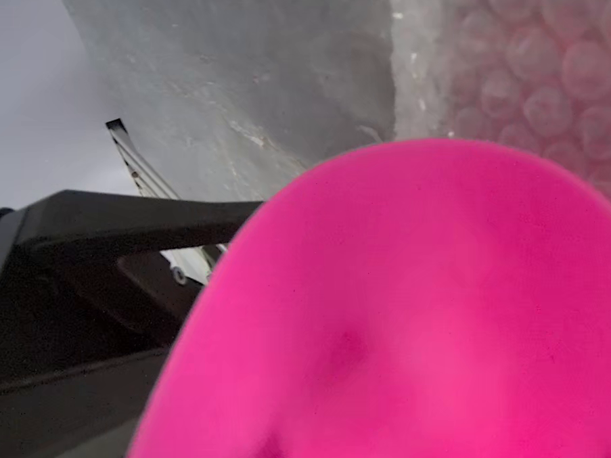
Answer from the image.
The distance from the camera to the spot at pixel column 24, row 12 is 19 inches.
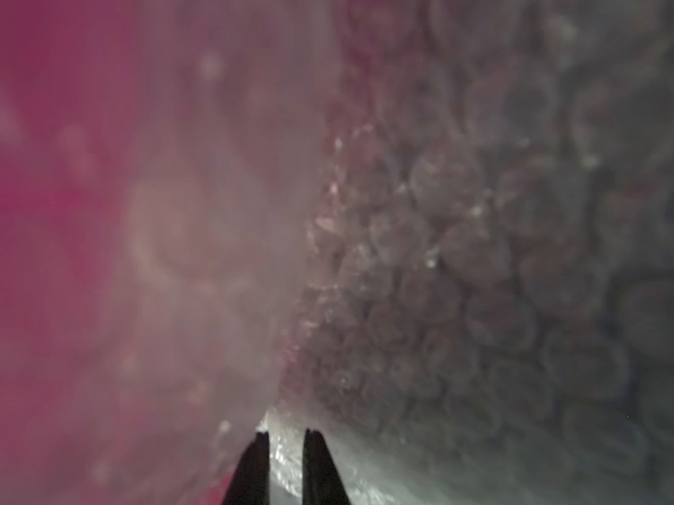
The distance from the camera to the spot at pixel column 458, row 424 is 3 inches.
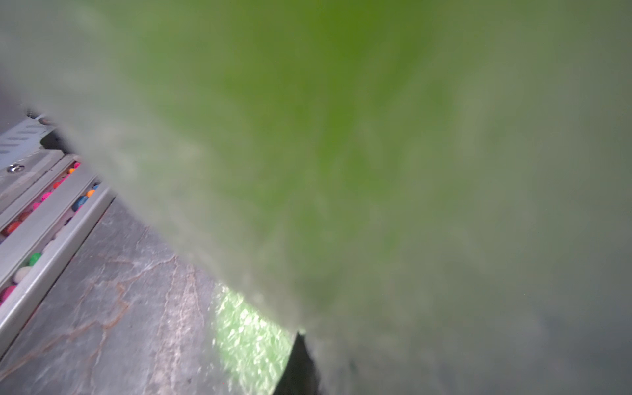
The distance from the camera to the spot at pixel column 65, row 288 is 5 inches.
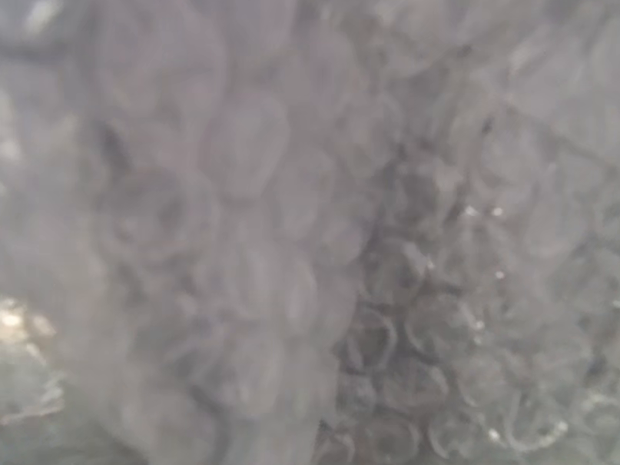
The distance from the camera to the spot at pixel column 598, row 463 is 4 inches.
